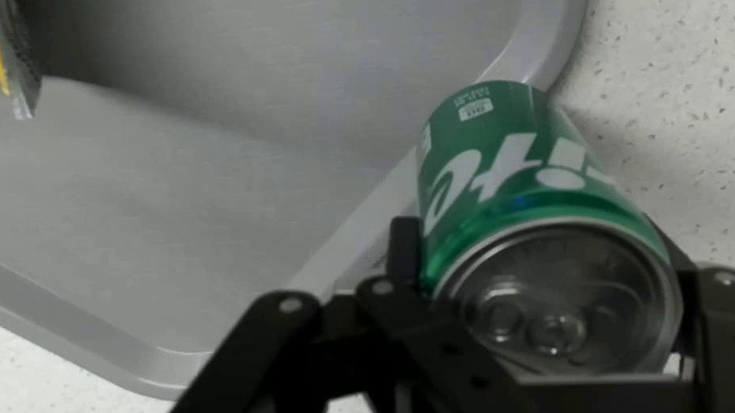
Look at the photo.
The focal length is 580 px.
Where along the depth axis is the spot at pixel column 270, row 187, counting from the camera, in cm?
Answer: Somewhere near 27.0 centimetres.
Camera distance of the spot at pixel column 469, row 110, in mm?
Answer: The depth is 182 millimetres.
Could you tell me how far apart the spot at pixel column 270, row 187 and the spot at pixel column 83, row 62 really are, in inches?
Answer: Estimated: 3.6 inches.
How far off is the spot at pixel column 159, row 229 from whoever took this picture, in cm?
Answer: 28.5 centimetres.
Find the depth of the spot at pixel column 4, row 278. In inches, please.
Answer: Around 11.8 inches.
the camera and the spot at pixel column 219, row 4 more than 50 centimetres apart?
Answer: no
